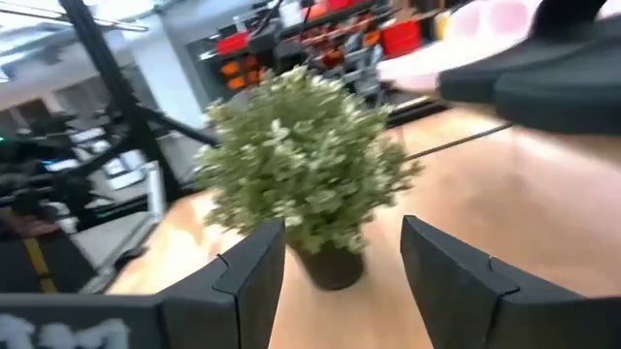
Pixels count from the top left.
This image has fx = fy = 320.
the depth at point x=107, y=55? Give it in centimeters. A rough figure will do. I'd say 66 cm.
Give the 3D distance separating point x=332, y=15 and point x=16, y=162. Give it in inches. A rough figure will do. It's about 77 in.
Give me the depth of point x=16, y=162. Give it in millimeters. 715 mm or so.
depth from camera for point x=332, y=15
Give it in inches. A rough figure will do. That's 84 in.
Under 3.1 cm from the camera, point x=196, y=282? no
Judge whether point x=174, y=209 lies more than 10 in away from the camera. yes
